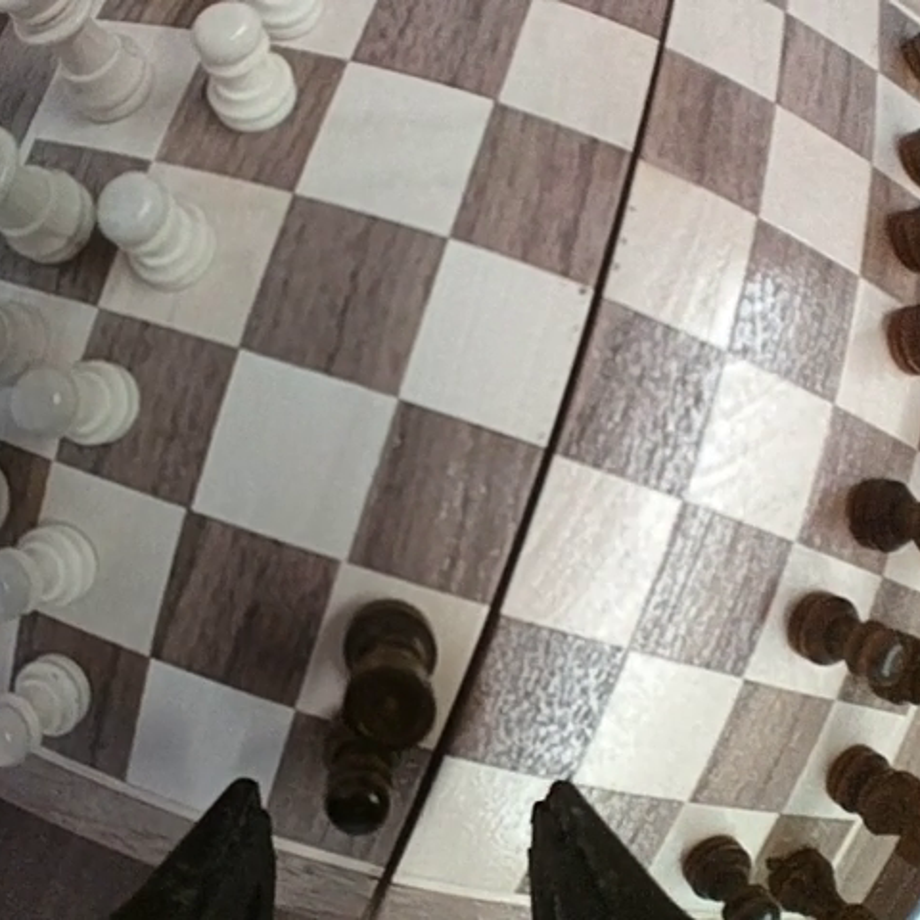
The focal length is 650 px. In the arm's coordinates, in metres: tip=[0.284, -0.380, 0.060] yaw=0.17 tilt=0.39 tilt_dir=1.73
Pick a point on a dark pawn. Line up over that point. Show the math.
Dark pawn: at (896, 804)
Spot straight below the gripper: (402, 813)
Error right in the picture ≈ 0.108 m
Error up in the picture ≈ -0.017 m
Picture right, in the arm's axes = (cos(yaw), sin(yaw)) = (cos(0.17), sin(0.17)) = (0.986, 0.169)
Picture up, in the arm's axes = (-sin(yaw), cos(yaw)) = (-0.169, 0.986)
Move = error right * picture right + error up * picture up = 0.108 * (0.986, 0.169) + (-0.017) * (-0.169, 0.986) = (0.109, 0.001) m
New position = tip + move = (0.284, -0.380) + (0.109, 0.001) = (0.393, -0.379) m
Length of the move = sqrt(0.109^2 + 0.001^2) = 0.109 m
Lined up to begin with (within 0.02 m)? 0.109 >= 0.02, so no
